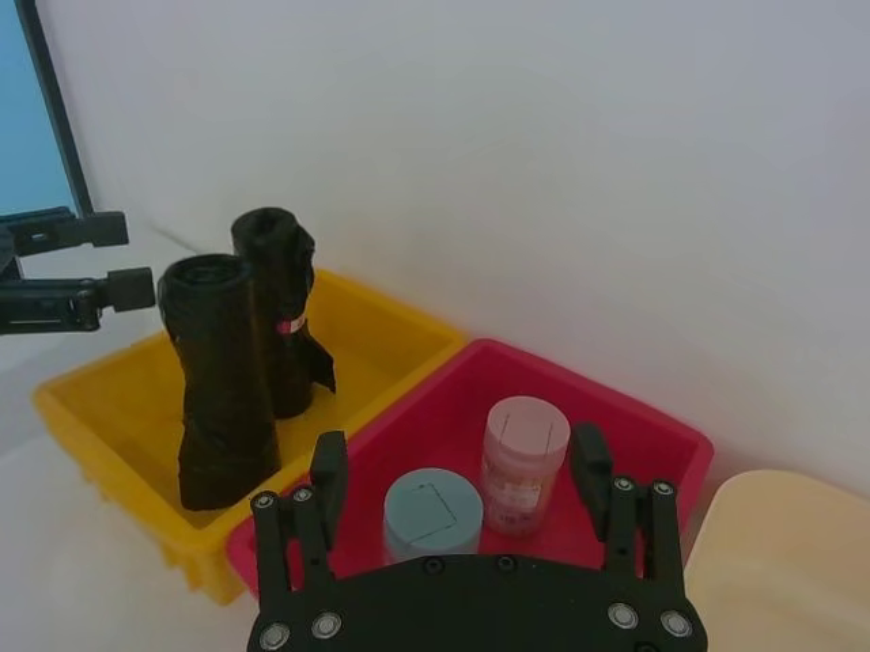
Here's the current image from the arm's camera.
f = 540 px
Tell me if the pink-lidded jar would slide into a 70 millimetres opening without touching the sides.
yes
i need the depth for the pink-lidded jar
Answer in a sentence.
Seen from the camera, the pink-lidded jar lies at a depth of 316 millimetres.
Check which of the yellow bin at pixel (x=113, y=410) and the grey lid is farther from the camera. Answer in a sentence.
Of the yellow bin at pixel (x=113, y=410) and the grey lid, the one sitting further away is the yellow bin.
Along whichever side is longest, how long is the pink-lidded jar? Answer in a sentence.
The longest visible dimension of the pink-lidded jar is 89 millimetres.
